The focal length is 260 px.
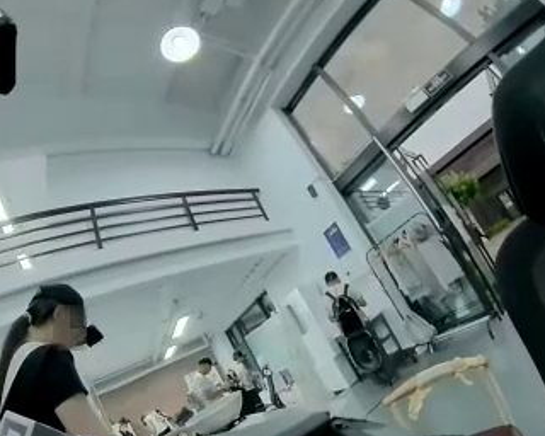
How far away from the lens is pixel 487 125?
100.88 inches

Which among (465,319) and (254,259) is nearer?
(465,319)

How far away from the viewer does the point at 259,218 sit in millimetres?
4541

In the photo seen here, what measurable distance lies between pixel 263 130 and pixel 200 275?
8.868 ft

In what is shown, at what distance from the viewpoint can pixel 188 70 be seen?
4.62 meters

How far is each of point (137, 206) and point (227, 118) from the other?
2109mm

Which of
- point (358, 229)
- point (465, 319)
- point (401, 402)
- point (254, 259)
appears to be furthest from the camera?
point (254, 259)

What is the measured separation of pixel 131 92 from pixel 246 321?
5438 millimetres

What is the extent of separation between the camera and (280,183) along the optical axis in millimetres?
4410

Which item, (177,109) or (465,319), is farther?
(177,109)

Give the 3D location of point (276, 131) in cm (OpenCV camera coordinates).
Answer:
(4.7, -143.3, 441.9)

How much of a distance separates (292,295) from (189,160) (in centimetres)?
294.0

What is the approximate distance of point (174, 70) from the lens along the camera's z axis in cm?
453.1

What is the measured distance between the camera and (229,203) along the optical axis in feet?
14.49

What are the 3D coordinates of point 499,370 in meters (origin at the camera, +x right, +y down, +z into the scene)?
(1.687, 1.064, 1.224)

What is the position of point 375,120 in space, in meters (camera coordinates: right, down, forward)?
(1.337, -1.390, 3.383)

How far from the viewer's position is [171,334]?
15.577 feet

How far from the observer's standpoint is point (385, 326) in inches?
113.75

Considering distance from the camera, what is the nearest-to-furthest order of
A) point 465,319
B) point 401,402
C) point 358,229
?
point 401,402 < point 465,319 < point 358,229

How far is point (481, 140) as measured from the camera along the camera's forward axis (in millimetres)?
2751

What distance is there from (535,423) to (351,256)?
2811 millimetres

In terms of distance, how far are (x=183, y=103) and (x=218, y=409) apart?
5.43m

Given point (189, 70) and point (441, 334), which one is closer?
point (441, 334)
